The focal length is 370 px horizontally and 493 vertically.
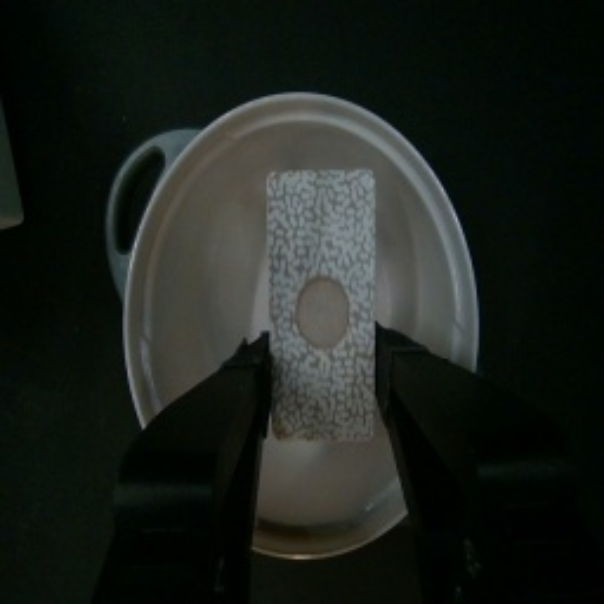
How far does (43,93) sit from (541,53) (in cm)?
20.8

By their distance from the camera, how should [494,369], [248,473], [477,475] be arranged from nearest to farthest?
[477,475] < [248,473] < [494,369]

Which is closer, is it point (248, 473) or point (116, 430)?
point (248, 473)

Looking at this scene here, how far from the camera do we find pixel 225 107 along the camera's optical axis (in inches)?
6.08

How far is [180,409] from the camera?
9.0 cm

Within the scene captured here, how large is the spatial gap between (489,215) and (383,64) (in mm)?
64

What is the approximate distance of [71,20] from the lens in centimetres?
15.6

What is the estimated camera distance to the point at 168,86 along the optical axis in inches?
6.13

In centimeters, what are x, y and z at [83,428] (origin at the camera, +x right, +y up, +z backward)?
(-10.1, -4.4, -16.9)

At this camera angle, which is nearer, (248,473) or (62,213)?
(248,473)

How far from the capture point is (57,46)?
15.8cm

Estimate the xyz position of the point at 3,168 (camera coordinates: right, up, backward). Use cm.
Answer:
(-12.3, 4.0, -15.0)

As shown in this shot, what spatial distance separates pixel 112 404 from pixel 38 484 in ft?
0.159

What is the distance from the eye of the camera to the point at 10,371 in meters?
0.170

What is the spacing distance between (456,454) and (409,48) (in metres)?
0.123

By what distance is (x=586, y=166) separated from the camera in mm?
148

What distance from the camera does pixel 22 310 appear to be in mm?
167

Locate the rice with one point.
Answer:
(324,284)

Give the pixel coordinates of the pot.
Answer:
(175,260)
